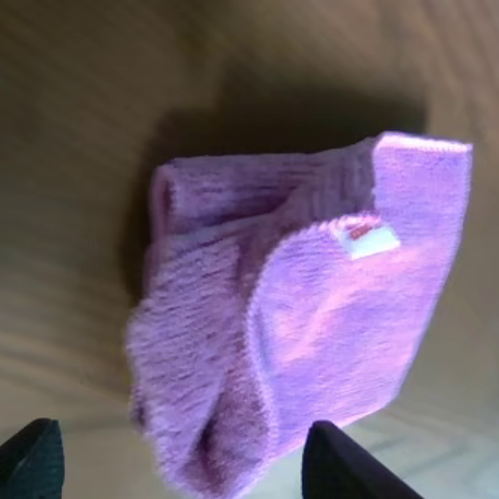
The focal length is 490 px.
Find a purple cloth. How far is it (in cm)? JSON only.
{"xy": [275, 328], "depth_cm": 16.3}
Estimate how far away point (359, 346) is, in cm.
20.5
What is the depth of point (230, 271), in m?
0.15
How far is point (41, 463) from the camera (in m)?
0.09
